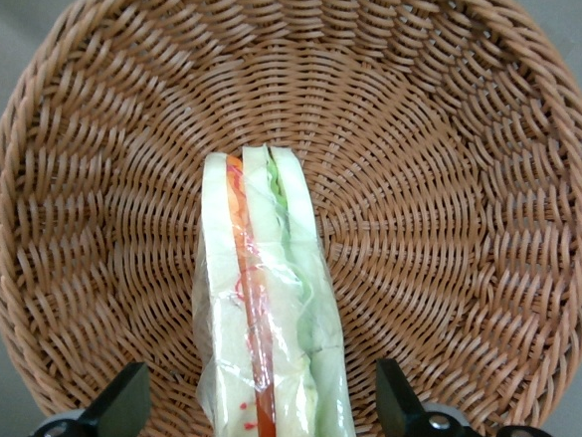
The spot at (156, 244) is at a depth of nine inches.
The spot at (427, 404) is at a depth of eight inches.
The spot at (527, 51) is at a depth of seven inches.
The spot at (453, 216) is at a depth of nine inches.
